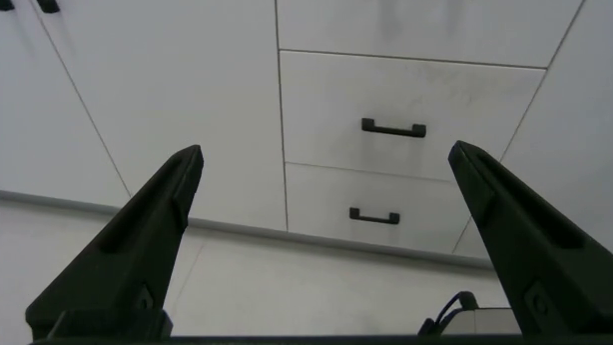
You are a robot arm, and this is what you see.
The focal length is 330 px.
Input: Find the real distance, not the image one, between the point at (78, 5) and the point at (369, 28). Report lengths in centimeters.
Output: 44.2 centimeters
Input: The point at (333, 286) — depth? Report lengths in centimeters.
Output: 77.2 centimeters
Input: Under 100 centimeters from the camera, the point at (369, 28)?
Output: yes
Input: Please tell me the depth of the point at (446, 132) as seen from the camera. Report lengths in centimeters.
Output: 53.0 centimeters
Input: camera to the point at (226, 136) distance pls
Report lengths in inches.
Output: 24.0 inches
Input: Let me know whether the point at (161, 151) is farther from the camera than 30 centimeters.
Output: yes
